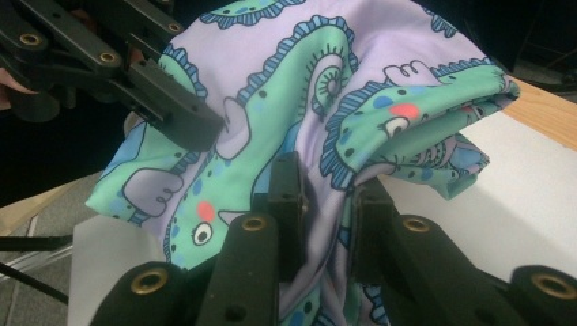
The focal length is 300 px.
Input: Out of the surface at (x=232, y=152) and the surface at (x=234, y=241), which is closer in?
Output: The nearer one is the surface at (x=234, y=241).
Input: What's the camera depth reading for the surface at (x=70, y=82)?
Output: Its depth is about 10.4 cm.
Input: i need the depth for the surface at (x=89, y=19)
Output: It's about 14.2 cm away.
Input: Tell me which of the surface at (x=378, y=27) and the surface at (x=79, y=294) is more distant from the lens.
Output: The surface at (x=79, y=294) is deeper.
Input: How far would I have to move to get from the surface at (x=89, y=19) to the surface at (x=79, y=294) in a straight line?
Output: Somewhere around 26.7 cm.
